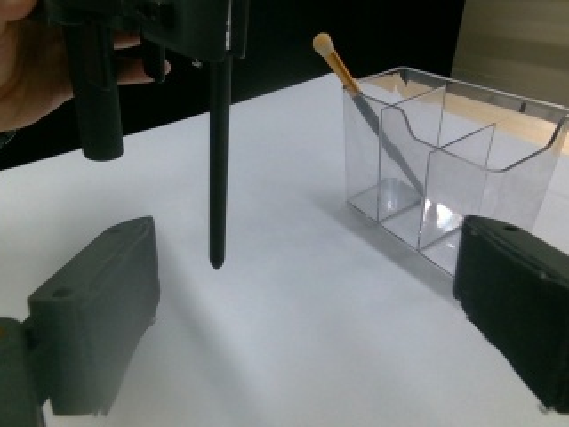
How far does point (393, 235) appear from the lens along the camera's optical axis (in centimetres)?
28.9

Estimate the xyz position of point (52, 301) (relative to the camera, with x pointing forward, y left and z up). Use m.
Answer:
(0.060, 0.037, -0.014)

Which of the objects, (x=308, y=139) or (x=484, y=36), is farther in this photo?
(x=484, y=36)

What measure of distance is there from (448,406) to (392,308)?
0.062 m

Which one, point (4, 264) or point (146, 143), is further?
point (146, 143)

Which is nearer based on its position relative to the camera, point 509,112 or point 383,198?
point 509,112

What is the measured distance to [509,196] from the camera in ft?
0.685

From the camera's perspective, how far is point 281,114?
498mm

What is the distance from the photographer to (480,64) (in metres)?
1.408

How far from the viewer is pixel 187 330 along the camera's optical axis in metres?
0.242

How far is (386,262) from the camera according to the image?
27.0cm

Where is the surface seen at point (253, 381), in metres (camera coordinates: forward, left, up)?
(0.209, 0.017, -0.091)

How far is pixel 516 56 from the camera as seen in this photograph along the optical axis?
130.4cm

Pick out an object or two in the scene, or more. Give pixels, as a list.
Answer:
- hanging handle (219, 161)

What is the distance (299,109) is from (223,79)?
380mm

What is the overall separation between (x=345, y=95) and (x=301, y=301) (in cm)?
14.6

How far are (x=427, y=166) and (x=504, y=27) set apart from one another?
1.380 m

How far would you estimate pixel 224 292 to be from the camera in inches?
10.34
